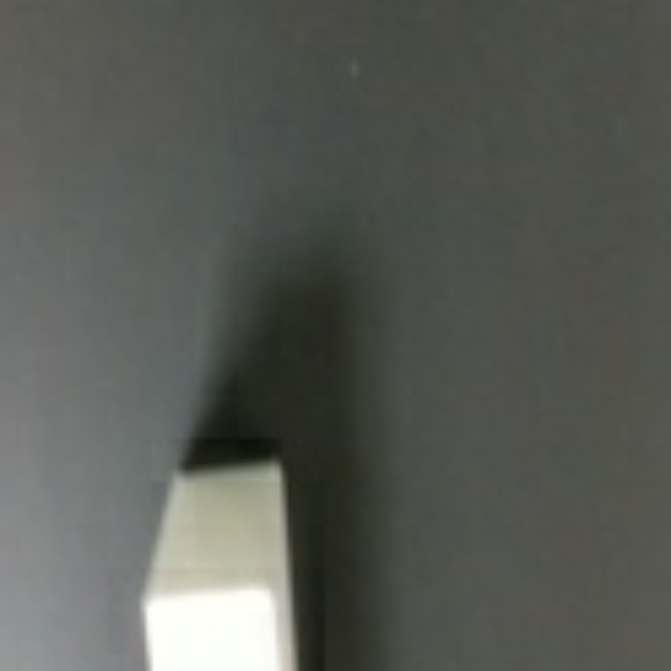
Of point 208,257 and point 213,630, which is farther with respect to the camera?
point 208,257

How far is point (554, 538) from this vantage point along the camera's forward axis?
16.5cm

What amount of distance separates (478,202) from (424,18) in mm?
21

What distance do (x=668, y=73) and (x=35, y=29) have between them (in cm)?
10.9

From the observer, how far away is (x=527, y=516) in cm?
16.4

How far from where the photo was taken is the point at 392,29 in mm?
149

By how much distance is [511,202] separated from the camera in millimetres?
154

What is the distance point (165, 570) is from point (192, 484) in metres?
0.021

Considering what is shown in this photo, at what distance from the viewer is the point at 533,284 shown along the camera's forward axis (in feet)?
0.514

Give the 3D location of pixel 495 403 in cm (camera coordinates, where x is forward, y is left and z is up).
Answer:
(16.0, -3.0, -0.7)

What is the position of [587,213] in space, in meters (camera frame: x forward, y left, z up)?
(0.155, -0.044, 0.012)

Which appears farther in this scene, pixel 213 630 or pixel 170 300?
pixel 170 300

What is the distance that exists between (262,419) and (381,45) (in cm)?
4.4

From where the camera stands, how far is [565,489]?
6.43 inches

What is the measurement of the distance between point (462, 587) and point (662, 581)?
0.038 meters

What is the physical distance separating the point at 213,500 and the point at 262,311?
22 millimetres

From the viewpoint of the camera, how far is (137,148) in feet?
0.498

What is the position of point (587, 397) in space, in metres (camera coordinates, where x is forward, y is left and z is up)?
(0.160, -0.046, -0.007)

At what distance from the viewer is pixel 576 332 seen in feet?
0.519

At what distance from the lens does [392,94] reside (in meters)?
0.151
